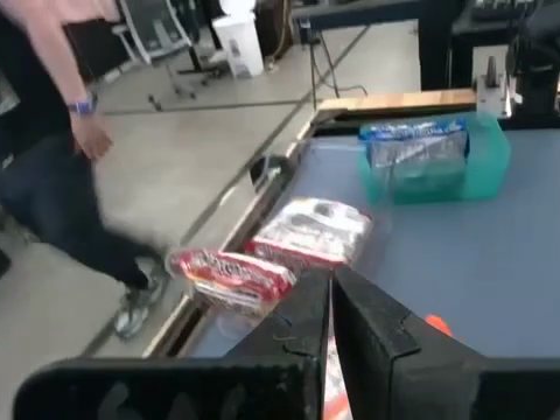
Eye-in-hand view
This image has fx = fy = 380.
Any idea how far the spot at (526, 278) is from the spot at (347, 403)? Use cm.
24.2
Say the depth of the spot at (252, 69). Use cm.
404.9
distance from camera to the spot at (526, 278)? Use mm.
366
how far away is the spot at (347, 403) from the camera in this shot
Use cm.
24.8
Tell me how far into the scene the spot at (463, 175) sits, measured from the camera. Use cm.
46.5
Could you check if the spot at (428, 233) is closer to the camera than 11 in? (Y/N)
N
